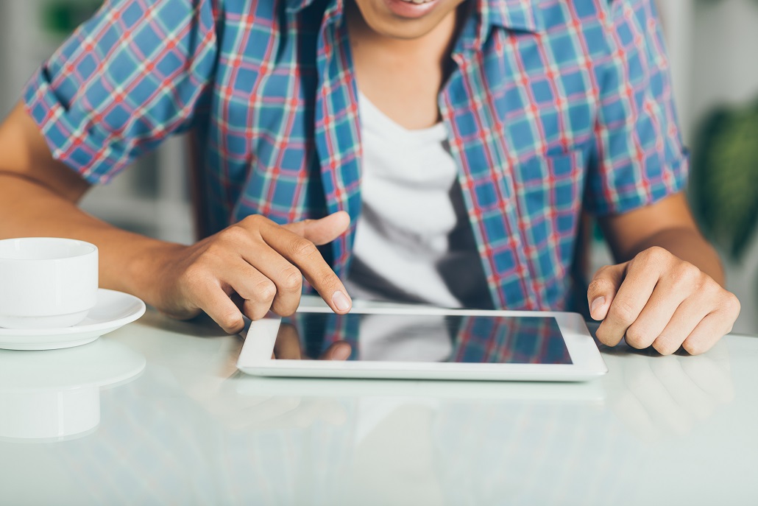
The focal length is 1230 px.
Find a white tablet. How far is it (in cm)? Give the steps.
Location: (422, 346)
Edges: (243, 346), (595, 346)
Size in pixels = 595 − 243 = 352 px
Actual size ≈ 23.5 cm
Depth = focal length × actual size / size in pixels = 1230 × 23.5 / 352 = 82.1 cm
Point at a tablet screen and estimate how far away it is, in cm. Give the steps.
Location: (422, 337)
Edges: (278, 335), (564, 342)
Size in pixels = √((564 − 278)² + (342 − 335)²) = 286 px
Actual size ≈ 19.5 cm
Depth = focal length × actual size / size in pixels = 1230 × 19.5 / 286 = 83.9 cm
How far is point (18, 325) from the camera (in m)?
0.823
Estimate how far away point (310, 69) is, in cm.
113.4
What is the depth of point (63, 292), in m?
0.815
